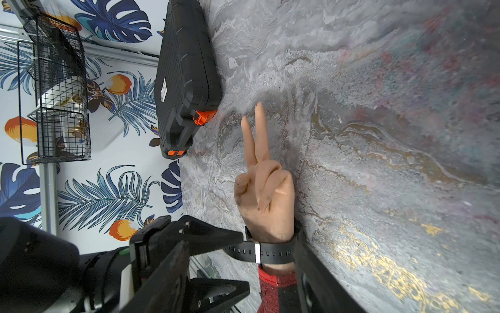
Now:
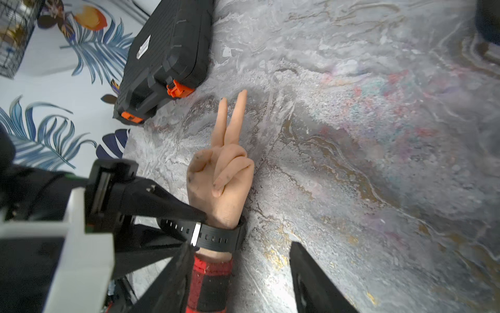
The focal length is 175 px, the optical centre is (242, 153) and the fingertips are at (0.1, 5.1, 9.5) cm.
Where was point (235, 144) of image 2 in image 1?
[267, 159]
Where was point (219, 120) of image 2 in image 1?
[245, 139]
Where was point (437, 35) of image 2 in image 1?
out of view
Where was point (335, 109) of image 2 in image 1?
[365, 86]
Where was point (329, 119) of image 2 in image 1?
[361, 99]
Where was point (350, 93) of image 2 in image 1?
[378, 62]
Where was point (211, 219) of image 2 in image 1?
[267, 236]
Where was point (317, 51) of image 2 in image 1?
[323, 27]
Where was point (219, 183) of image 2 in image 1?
[263, 205]
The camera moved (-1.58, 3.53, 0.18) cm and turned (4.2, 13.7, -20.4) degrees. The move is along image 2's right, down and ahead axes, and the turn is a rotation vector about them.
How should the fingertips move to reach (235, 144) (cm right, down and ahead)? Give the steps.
Same point in image 1: (267, 159)
Lens distortion: small
Corrected for the turn = (267, 159) rotated by (-4.2, -13.7, 20.4) degrees = (220, 173)
Parallax in y = 173 − 144 = 29 px
Pixels from centre = 173 − 153 = 20 px
Depth = (focal length × move down − pixels from centre × move ahead) / parallax = (175 × 3.53 − 20 × 0.18) / 29 = (617.75 − 3.6) / 29 = 614.15 / 29 = 21.2 cm
Right of the camera = (x − centre x) × depth / focal length = (235 − 242) × 21.2 / 175 = -0.8 cm
Down from the camera = (y − centre y) × depth / focal length = (144 − 153) × 21.2 / 175 = -1.1 cm
From the fingertips = (right, down, depth) − fingertips = (-0.8, -1.1, 21.2) − (0.1, 5.1, 9.5) = (-0.9, -6.2, 11.7) cm
Between the fingers? no
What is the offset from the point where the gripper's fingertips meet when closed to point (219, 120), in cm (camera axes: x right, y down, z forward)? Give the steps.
Same point in image 1: (245, 139)
Lens distortion: small
Corrected for the turn = (245, 139) rotated by (-4.2, -13.7, 20.4) degrees = (206, 146)
Parallax in y = 146 − 120 = 26 px
Pixels from centre = 146 − 153 = -7 px
Depth = (focal length × move down − pixels from centre × move ahead) / parallax = (175 × 3.53 − (-7) × 0.18) / 26 = (617.75 − (-1.26)) / 26 = 619.01 / 26 = 23.8 cm
Right of the camera ≈ -3.2 cm
Down from the camera ≈ -4.1 cm
From the fingertips = (right, down, depth) − fingertips = (-3.2, -4.1, 23.8) − (0.1, 5.1, 9.5) = (-3.3, -9.2, 14.3) cm
Between the fingers? no
